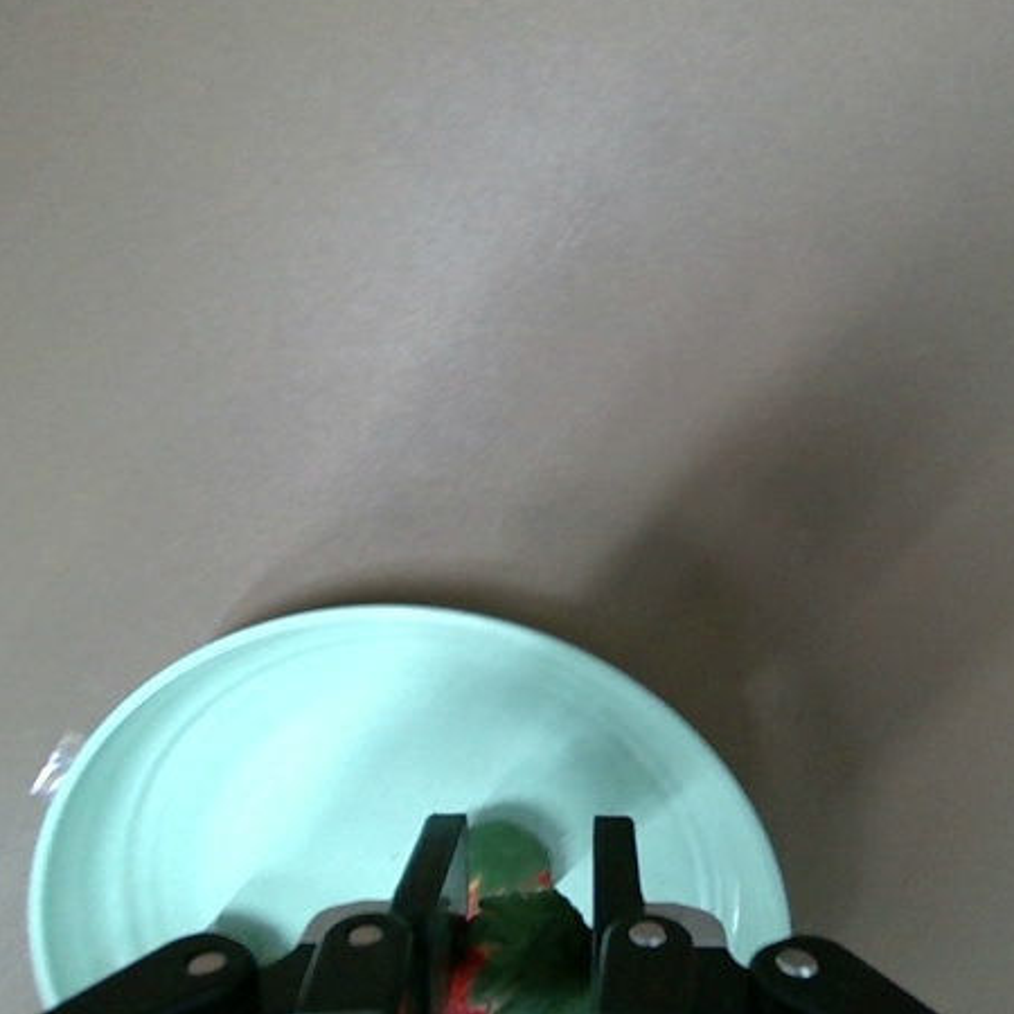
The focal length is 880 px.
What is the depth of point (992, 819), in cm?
23.5
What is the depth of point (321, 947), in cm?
11.5
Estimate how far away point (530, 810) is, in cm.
23.2
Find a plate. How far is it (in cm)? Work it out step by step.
Position in the image: (255, 792)
Edge pixels: (47, 815), (728, 773)
Span in pixels = √((728 − 47)² + (815 − 773)²) = 682 px
Real span ≈ 17.0 cm
Distance = focal length × real span ÷ span in pixels = 880 × 17.0 ÷ 682 = 21.9 cm
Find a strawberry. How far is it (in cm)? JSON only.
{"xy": [517, 1012], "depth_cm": 13.8}
